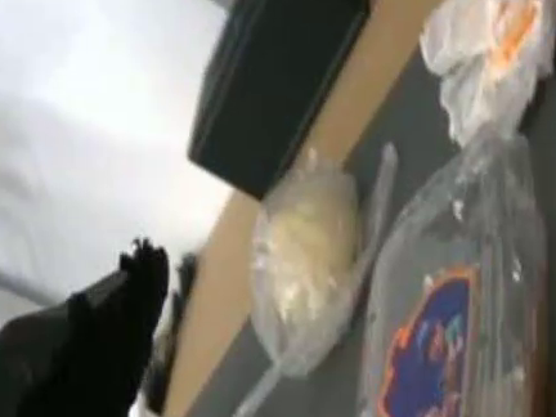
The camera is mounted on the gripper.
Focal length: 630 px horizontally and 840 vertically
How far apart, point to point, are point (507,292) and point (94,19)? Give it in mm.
684 mm

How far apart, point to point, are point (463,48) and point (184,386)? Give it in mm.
587 mm

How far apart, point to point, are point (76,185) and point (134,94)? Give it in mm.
178 mm

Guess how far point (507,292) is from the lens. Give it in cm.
22.0 cm

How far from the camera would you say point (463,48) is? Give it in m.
0.307 m

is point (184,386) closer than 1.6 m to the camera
Yes

